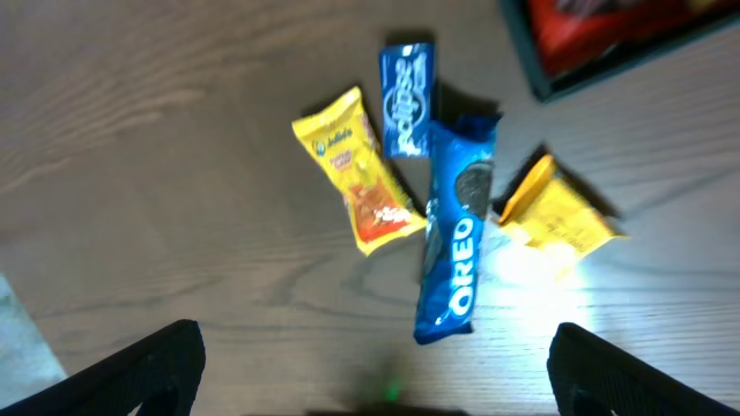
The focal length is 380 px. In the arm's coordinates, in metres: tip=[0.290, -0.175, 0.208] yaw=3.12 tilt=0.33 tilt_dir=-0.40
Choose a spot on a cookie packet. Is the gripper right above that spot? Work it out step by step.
Cookie packet: at (453, 232)
Going straight down, the gripper lands at: (451, 176)
Offset right in the image ≈ 0.005 m
Offset up in the image ≈ -0.041 m
Image right, in the arm's axes = (cos(yaw), sin(yaw)) = (cos(3.12), sin(3.12)) = (-1.000, 0.022)
Image up, in the arm's axes = (-sin(yaw), cos(yaw)) = (-0.022, -1.000)
Move = offset right × image right + offset up × image up = 0.005 × (-1.000, 0.022) + (-0.041) × (-0.022, -1.000) = (-0.004, 0.041) m
Goal = tip + move = (0.290, -0.175) + (-0.004, 0.041) = (0.286, -0.134) m
Distance to move = √((-0.004)² + 0.041²) = 0.041 m
Lined up (within 0.02 m)? 0.041 ≥ 0.02, so no
